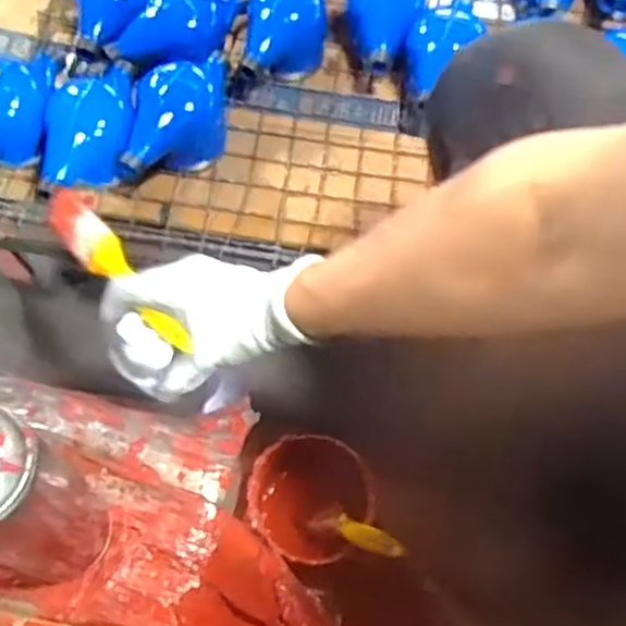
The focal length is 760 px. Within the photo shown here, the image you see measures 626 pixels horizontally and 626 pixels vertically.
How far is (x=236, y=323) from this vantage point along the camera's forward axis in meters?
0.510

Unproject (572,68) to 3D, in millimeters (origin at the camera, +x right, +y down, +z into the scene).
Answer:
(142, -134, 412)

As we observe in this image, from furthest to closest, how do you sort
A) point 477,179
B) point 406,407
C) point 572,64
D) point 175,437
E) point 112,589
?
1. point 406,407
2. point 175,437
3. point 112,589
4. point 572,64
5. point 477,179

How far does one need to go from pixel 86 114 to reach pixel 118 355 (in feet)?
0.827

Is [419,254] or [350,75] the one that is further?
[350,75]

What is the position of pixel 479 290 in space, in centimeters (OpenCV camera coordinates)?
(8.1, -1.1, 36.9)

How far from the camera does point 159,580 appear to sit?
0.469 m

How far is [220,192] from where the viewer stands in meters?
0.739

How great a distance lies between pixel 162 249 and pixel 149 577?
33.4cm

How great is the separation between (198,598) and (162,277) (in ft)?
0.714

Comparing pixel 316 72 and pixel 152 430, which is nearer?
pixel 152 430

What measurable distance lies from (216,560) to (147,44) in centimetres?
50.4

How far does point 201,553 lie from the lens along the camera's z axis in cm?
47.5

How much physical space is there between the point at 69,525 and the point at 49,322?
42.2cm

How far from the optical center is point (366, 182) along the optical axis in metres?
0.748

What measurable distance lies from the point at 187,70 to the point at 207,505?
0.413 meters

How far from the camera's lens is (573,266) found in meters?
0.314

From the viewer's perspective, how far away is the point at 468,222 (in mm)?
357

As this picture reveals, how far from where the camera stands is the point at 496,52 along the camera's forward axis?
0.430 meters

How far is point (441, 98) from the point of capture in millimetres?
424

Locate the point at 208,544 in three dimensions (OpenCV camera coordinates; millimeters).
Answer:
(-66, 147, 480)

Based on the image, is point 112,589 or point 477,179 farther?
point 112,589

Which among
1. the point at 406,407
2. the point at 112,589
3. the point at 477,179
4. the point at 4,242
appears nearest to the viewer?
the point at 477,179
